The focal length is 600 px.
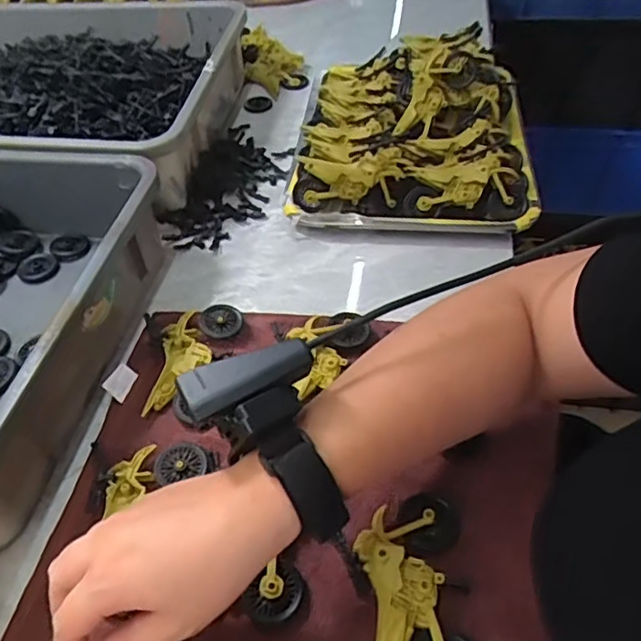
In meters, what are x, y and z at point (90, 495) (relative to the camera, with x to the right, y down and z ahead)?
(-0.157, 0.120, 0.409)

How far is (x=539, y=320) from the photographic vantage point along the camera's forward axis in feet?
1.135

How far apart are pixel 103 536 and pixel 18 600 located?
5.95 inches

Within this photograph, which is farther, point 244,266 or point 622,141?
point 622,141

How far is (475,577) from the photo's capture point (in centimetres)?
37.0

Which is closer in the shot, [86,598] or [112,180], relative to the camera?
[86,598]

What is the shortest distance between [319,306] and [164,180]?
0.708 ft

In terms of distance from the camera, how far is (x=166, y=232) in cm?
62.8

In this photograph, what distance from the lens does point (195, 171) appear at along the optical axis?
2.192 ft

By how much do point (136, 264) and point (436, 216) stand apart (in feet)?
0.967

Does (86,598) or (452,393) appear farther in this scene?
(452,393)

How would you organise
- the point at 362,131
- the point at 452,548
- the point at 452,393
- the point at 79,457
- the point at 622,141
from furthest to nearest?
1. the point at 622,141
2. the point at 362,131
3. the point at 79,457
4. the point at 452,548
5. the point at 452,393

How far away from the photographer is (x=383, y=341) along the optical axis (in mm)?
357

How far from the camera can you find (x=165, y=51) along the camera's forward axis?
79.8 centimetres

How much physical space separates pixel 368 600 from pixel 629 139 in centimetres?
135.0

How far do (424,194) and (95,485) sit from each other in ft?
1.325

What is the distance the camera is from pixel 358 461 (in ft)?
1.024

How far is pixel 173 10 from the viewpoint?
804mm

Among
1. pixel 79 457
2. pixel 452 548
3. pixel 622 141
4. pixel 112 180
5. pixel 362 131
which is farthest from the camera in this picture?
pixel 622 141

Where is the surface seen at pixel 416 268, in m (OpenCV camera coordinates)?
(0.095, -0.051, 0.591)

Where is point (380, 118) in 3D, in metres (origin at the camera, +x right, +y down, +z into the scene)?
(0.070, -0.237, 0.701)

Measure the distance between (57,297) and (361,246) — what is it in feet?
0.988

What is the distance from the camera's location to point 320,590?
0.371 metres
